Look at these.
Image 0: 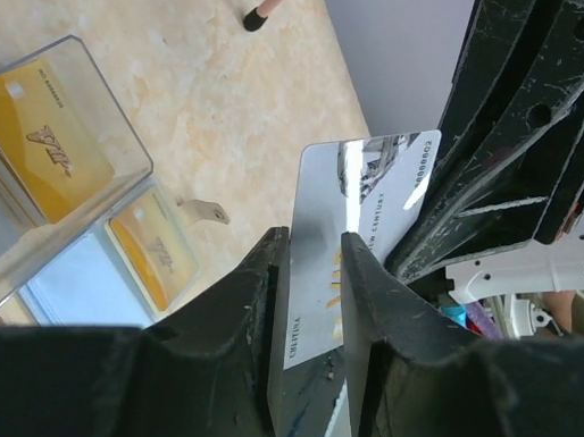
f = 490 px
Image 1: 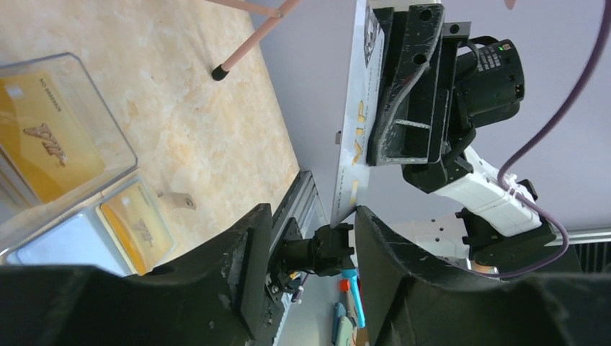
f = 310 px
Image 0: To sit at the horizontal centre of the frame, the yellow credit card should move right.
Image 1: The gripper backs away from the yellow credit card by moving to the right.
